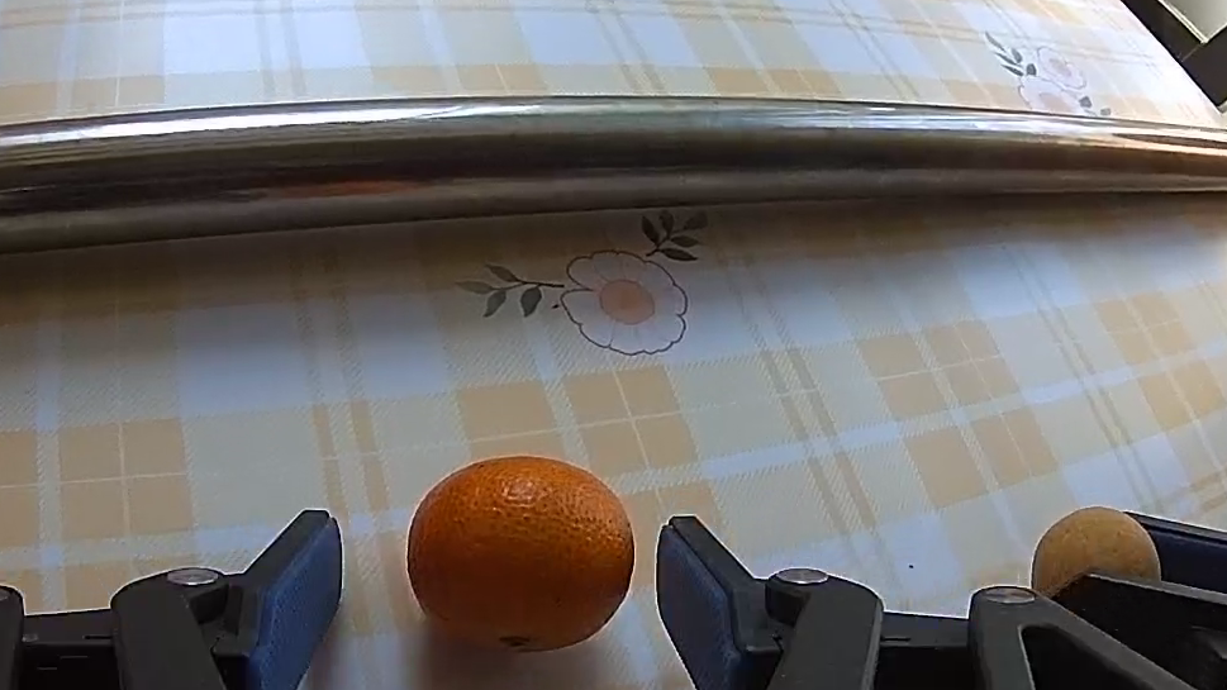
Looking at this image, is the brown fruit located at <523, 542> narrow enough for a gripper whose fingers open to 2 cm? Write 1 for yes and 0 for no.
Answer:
0
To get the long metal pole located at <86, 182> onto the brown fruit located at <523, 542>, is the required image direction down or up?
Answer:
down
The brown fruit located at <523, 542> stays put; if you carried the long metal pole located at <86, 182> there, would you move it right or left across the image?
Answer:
right
